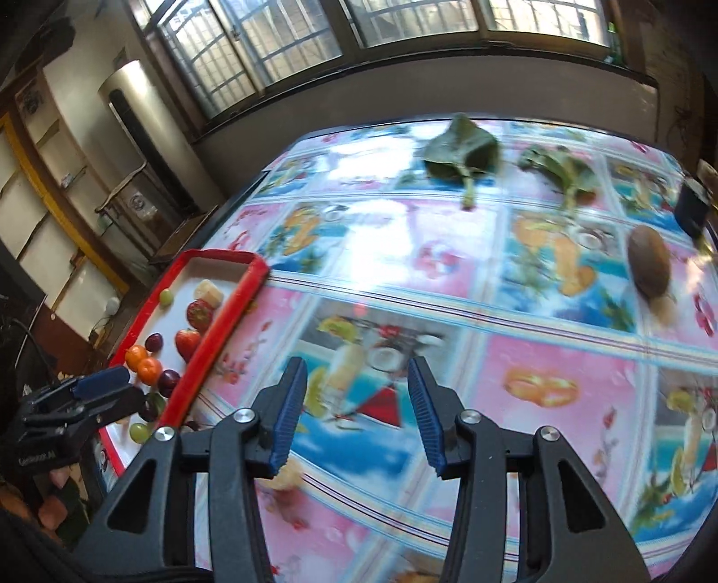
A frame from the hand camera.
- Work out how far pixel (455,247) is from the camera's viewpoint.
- That's 22.8 cm.
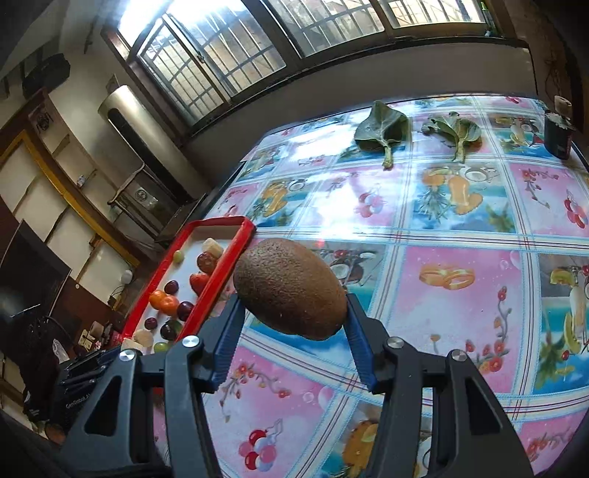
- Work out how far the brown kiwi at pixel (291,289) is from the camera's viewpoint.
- That's 10.0 cm.
